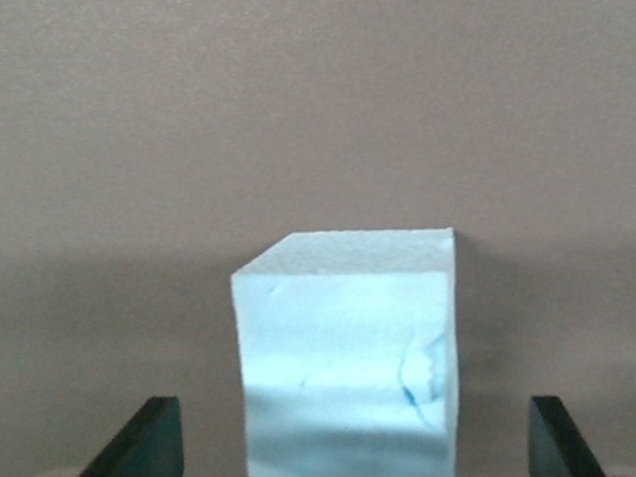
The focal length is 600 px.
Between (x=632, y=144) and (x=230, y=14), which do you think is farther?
(x=230, y=14)

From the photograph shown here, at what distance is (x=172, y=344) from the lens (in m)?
0.237

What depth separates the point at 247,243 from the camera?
0.222m

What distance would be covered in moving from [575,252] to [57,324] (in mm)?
198

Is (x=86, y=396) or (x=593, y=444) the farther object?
(x=86, y=396)

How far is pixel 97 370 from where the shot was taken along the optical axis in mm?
246

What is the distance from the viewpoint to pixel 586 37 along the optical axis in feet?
0.601

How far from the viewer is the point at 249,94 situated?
0.211 m

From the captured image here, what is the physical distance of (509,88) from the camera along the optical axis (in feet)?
0.628

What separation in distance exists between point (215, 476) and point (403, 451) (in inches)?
4.71

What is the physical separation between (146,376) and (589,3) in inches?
8.29

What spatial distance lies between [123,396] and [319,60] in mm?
151

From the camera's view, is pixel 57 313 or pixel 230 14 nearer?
pixel 230 14

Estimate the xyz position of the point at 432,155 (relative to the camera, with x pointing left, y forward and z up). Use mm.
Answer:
(-40, 201, 29)

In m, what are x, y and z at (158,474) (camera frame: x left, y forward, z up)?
(0.037, 0.147, -0.055)

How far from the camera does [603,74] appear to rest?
184mm

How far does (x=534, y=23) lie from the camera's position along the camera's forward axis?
186 millimetres

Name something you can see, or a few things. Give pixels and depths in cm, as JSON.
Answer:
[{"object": "blue block", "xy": [347, 365], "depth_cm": 15.1}]
